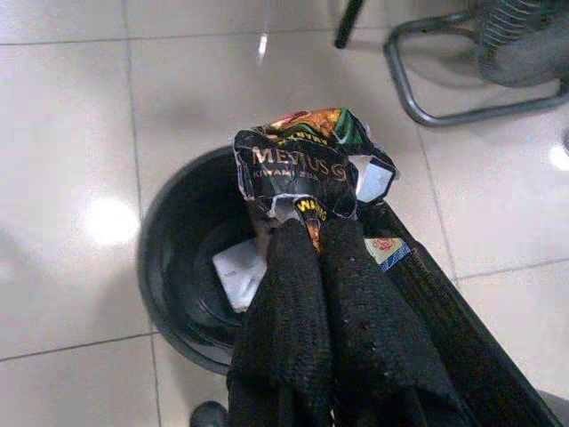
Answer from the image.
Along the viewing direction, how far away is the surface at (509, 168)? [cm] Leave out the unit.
77.6

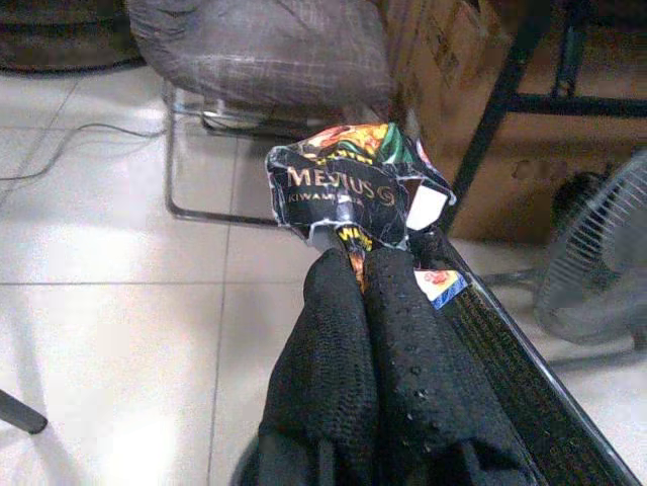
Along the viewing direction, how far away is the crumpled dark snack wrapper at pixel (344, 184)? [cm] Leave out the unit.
10.0

